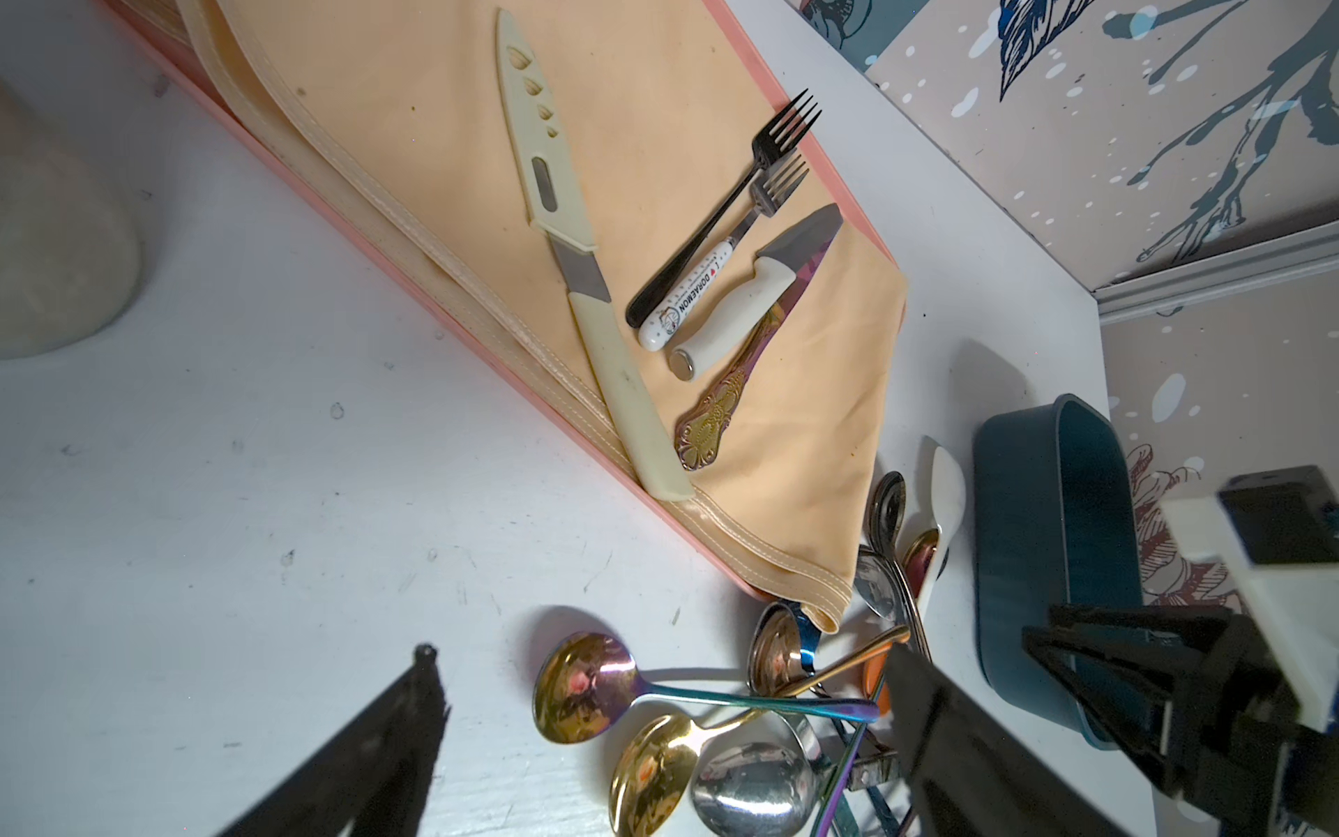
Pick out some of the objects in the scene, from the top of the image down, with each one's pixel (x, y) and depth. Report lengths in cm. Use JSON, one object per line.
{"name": "orange cloth", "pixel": [390, 111], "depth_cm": 18.9}
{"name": "black fork", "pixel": [781, 135], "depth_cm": 31.7}
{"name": "cream knife", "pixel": [554, 199], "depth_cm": 21.8}
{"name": "white handled knife", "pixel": [792, 259], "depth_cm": 30.3}
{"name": "white spoon", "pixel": [948, 496], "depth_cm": 38.6}
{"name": "teal plastic container", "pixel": [1054, 522], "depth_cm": 34.3}
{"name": "iridescent ladle", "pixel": [784, 645], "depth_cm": 23.6}
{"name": "iridescent ladle", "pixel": [586, 683], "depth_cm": 18.6}
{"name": "gold ladle", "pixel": [652, 775], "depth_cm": 19.8}

